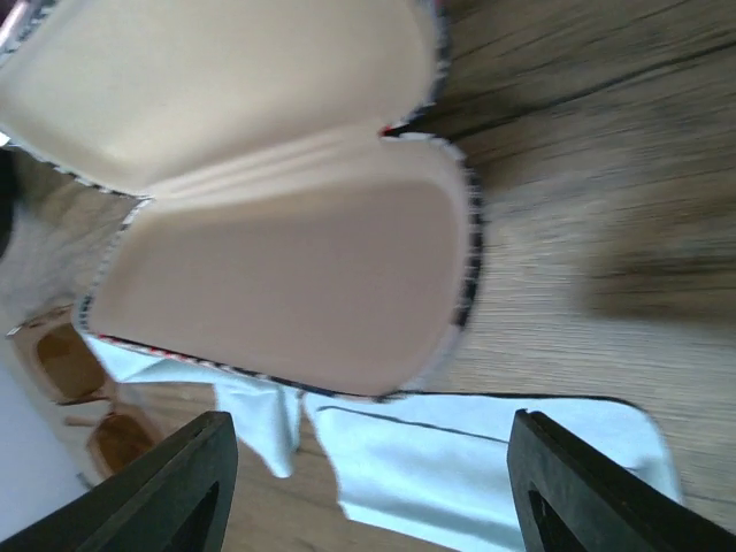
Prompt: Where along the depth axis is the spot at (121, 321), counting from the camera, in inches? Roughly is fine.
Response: The depth is 6 in.

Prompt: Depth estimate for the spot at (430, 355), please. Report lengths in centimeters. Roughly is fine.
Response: It's 8 cm away.

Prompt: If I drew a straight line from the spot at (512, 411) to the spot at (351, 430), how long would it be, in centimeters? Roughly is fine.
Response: About 8 cm apart.

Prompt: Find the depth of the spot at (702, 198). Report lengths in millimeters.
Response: I'd say 83 mm.

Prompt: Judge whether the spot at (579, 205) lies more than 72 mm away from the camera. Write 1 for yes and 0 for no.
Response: 1

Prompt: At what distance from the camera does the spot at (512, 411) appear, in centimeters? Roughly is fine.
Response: 13 cm from the camera.

